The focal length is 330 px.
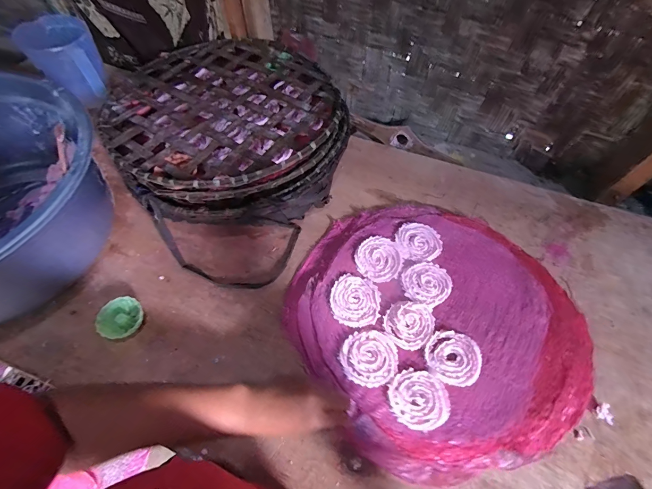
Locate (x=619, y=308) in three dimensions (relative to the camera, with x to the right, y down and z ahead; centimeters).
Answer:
(45.8, 10.0, 51.1)

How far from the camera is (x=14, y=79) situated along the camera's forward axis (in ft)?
1.85

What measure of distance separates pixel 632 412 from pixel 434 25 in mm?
717

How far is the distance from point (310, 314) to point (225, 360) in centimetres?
14.0

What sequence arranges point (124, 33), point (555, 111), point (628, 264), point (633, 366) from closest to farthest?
point (633, 366)
point (628, 264)
point (555, 111)
point (124, 33)

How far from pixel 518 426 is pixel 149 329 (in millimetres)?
533

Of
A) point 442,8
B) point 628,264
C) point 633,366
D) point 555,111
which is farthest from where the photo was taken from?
point 555,111

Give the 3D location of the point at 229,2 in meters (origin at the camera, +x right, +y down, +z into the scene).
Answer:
(-0.197, -0.496, 0.673)

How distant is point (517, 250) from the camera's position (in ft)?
1.81

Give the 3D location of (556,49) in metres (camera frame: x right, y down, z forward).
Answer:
(0.423, -0.359, 0.603)

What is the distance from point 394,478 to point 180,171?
0.50m

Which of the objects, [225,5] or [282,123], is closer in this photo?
[282,123]

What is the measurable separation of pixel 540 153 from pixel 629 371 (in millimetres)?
498

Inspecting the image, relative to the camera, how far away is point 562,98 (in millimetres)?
662

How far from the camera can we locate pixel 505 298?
511 millimetres

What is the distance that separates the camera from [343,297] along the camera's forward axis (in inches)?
20.02

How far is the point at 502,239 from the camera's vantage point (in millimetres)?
567

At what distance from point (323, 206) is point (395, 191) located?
0.490 feet

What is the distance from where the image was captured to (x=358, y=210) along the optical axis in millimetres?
619

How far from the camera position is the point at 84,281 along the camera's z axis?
0.54 metres

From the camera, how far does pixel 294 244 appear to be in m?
0.58

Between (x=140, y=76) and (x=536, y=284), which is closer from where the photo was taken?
(x=536, y=284)

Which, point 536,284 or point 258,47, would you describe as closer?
point 536,284
